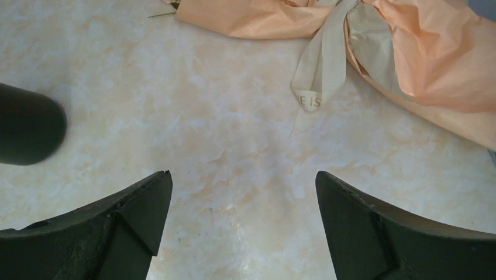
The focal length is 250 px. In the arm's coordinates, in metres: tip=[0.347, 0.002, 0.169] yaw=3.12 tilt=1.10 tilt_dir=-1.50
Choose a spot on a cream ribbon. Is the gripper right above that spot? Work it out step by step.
Cream ribbon: pixel (319, 78)
Spot straight below the gripper: (264, 187)
Offset right in the image ≈ 0.065 m
Offset up in the image ≈ 0.118 m
Image right, in the arm's axes = (cos(yaw), sin(yaw)) = (cos(3.12), sin(3.12)) = (-1.000, 0.022)
Image up, in the arm's axes = (-sin(yaw), cos(yaw)) = (-0.022, -1.000)
Move = offset right × image right + offset up × image up = 0.065 × (-1.000, 0.022) + 0.118 × (-0.022, -1.000) = (-0.068, -0.117) m
Target = tip + move = (0.347, 0.002) + (-0.068, -0.117) = (0.279, -0.115) m
Distance to move = √((-0.068)² + (-0.117)²) = 0.135 m
Lined up (within 0.02 m)? 0.135 ≥ 0.02, so no
